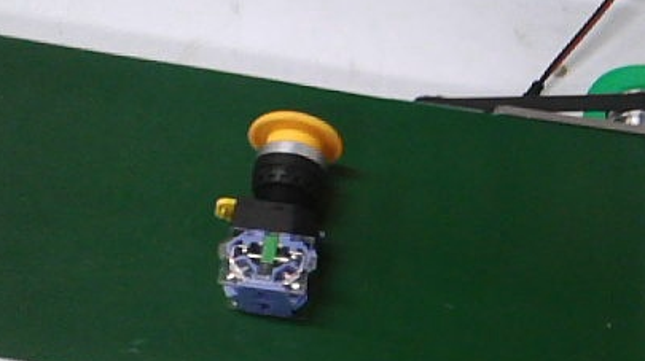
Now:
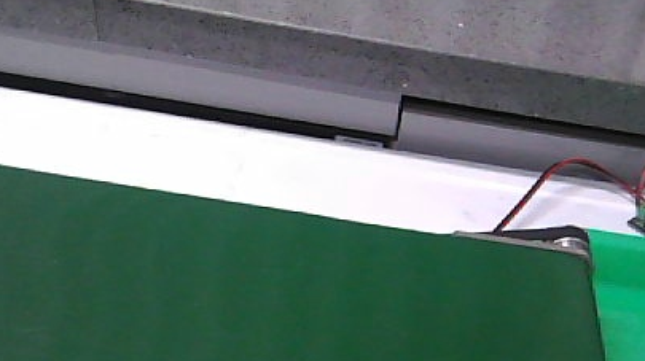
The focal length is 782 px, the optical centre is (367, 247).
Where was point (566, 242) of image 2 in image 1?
[635, 117]
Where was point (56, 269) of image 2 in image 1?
[22, 181]
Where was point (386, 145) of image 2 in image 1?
out of view
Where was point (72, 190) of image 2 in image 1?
[33, 61]
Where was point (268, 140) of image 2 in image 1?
out of view
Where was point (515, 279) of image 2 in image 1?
[568, 175]
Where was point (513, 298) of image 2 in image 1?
[564, 203]
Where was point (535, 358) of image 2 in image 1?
[583, 290]
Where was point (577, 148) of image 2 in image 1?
out of view
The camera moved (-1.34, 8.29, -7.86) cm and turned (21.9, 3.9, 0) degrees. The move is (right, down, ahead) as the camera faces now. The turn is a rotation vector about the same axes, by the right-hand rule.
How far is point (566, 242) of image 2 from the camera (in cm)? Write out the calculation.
In image 1: (635, 117)
Lens distortion: small
Corrected for the turn = (635, 117) rotated by (-21.9, -3.9, 0) degrees = (579, 419)
Shift in y = 419 - 242 = 177 px
Pixels from centre = 419 - 247 = 172 px
Depth = (focal length * move down - pixels from centre * move ahead) / shift = (782 * 8.29 - 172 * (-7.86)) / 177 = (6482.78 - (-1351.92)) / 177 = 7834.7 / 177 = 44.3 cm
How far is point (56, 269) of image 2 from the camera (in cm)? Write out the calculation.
In image 1: (22, 181)
Lens distortion: small
Corrected for the turn = (22, 181) rotated by (-21.9, -3.9, 0) degrees = (-61, 490)
Shift in y = 490 - 269 = 221 px
Pixels from centre = 490 - 247 = 243 px
Depth = (focal length * move down - pixels from centre * move ahead) / shift = (782 * 8.29 - 243 * (-7.86)) / 221 = (6482.78 - (-1909.98)) / 221 = 8392.76 / 221 = 38.0 cm
